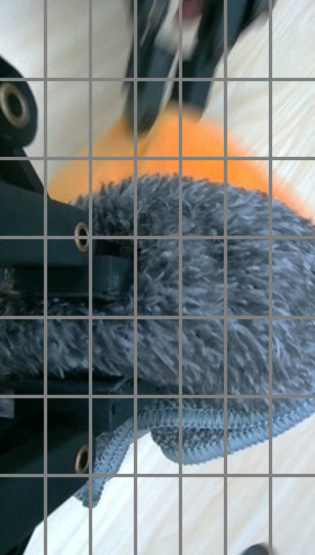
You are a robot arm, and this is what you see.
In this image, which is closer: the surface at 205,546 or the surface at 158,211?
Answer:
The surface at 158,211
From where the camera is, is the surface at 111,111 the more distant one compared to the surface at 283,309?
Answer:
Yes
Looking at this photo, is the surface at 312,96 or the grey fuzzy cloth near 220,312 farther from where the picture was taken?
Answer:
The surface at 312,96
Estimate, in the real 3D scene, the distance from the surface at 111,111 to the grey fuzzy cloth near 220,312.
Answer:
201 millimetres
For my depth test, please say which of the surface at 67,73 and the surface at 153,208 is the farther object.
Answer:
The surface at 67,73
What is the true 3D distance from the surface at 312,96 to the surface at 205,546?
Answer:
381 millimetres
